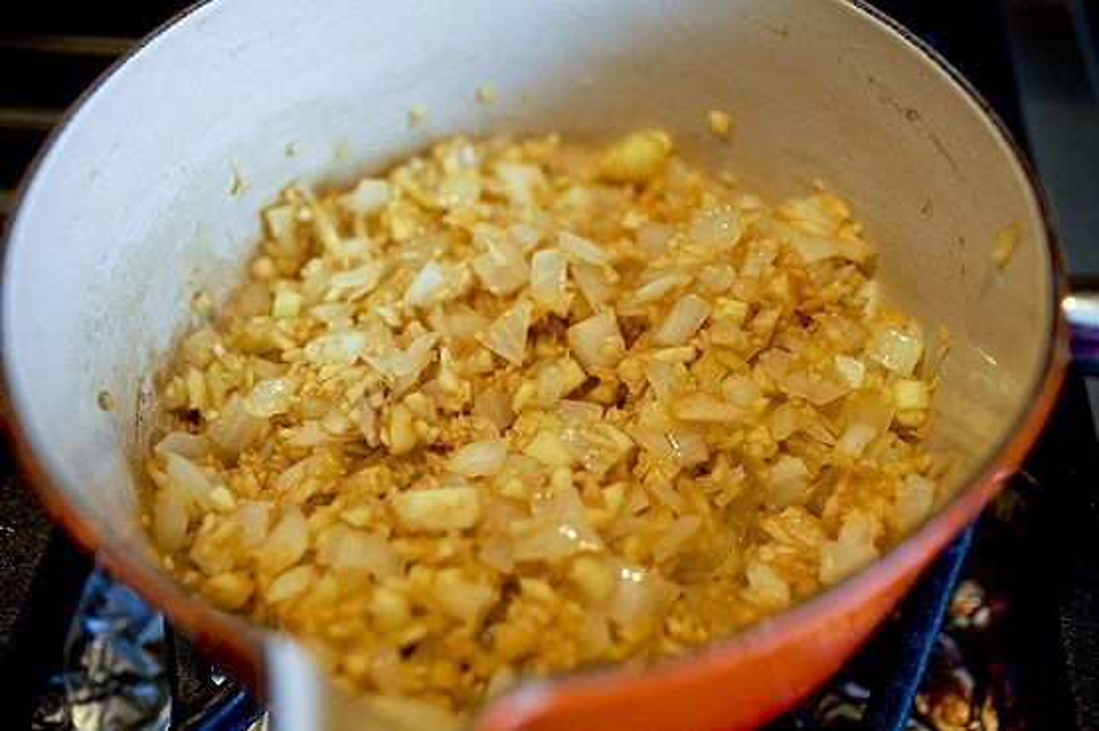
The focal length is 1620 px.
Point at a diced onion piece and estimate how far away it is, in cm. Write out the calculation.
Location: (437, 508)
Edges: (394, 510), (479, 508)
Apparent size = √((479 − 394)² + (510 − 508)²) = 85 px
Real size ≈ 1.8 cm
Depth = focal length × real size / apparent size = 1620 × 1.8 / 85 = 34.3 cm
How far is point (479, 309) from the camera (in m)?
0.40
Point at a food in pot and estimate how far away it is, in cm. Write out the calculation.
Location: (538, 417)
Edges: (147, 465), (924, 364)
Apparent size = √((924 − 147)² + (465 − 364)²) = 784 px
Real size ≈ 17.7 cm
Depth = focal length × real size / apparent size = 1620 × 17.7 / 784 = 36.6 cm
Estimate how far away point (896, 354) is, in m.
0.37
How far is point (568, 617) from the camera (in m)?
0.32
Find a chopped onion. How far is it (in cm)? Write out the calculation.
Location: (554, 538)
Edges: (514, 540), (597, 536)
Apparent size = √((597 − 514)² + (540 − 536)²) = 83 px
Real size ≈ 1.7 cm
Depth = focal length × real size / apparent size = 1620 × 1.7 / 83 = 33.2 cm
